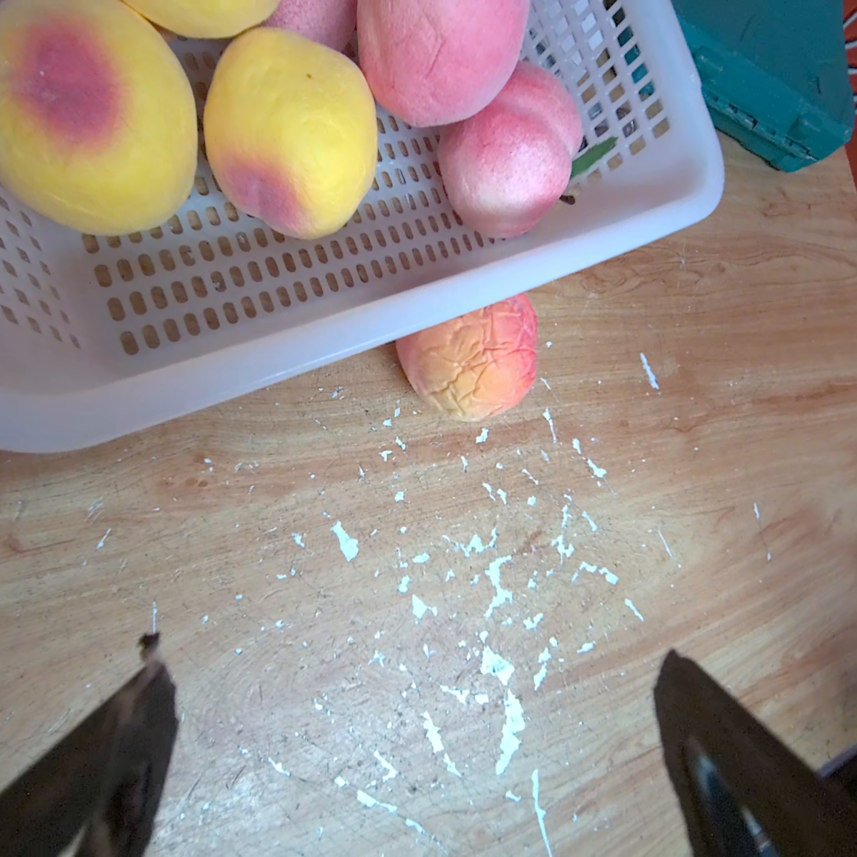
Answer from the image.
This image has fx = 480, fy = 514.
> If this photo were rotated 180 degrees, which would then sit nearer the top edge, the pink peach at (436,48) or the orange peach at (470,364)?
the orange peach
> If a spotlight sweeping sideways lit the orange peach at (470,364) first and then the yellow peach at (84,105), which way was it moving, left or right?
left
> Suppose a hand passes sideways just in front of the lens, blocking the pink peach at (436,48) later than the yellow peach at (84,105). From which side, left or right, did it enter?
left
> If an object sitting exactly at the photo's centre swapped places with the basket at (51,337), which way would the basket at (51,337) move, left or right?
right
